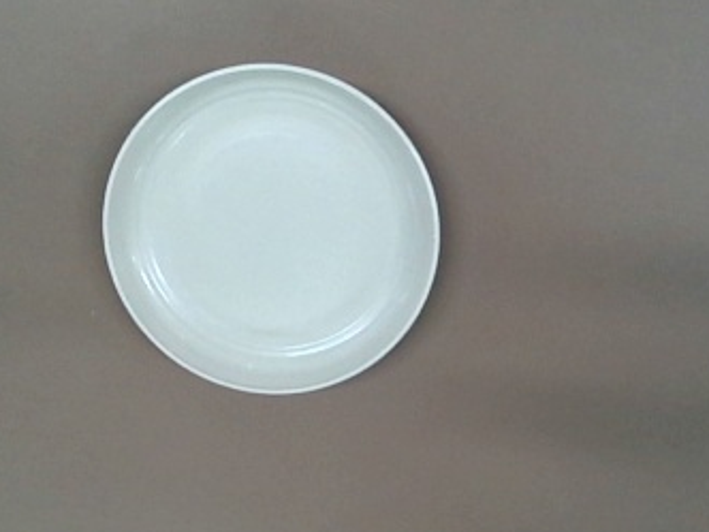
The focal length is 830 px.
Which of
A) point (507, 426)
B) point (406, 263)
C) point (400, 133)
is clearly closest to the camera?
point (400, 133)

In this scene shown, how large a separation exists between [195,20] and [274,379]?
0.725 feet

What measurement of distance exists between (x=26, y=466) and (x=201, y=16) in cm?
32.8

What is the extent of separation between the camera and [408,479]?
21.66 inches

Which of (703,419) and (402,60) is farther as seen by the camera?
(703,419)

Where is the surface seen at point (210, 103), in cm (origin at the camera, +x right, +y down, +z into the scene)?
(-8.4, -9.4, 48.2)

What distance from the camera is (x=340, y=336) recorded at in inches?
20.43

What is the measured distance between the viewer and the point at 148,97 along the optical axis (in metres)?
0.494

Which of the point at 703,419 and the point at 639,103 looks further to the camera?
the point at 703,419

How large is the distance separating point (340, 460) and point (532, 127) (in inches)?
9.73

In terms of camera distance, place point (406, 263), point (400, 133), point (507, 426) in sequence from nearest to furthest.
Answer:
point (400, 133) → point (406, 263) → point (507, 426)

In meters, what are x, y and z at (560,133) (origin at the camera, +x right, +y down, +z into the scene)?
(0.120, -0.077, 0.487)

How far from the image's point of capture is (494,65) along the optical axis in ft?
1.573

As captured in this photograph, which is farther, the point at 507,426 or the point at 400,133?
the point at 507,426

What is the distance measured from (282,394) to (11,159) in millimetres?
226

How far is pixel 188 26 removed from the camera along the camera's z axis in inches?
18.99

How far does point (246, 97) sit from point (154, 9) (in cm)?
7.4

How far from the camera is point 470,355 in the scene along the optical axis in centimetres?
52.5

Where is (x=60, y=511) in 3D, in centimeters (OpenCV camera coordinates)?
(-20.8, 17.4, 57.2)

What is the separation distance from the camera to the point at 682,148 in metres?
0.486

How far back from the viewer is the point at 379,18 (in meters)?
0.476

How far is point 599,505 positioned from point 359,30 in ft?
1.119

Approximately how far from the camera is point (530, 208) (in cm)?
49.9
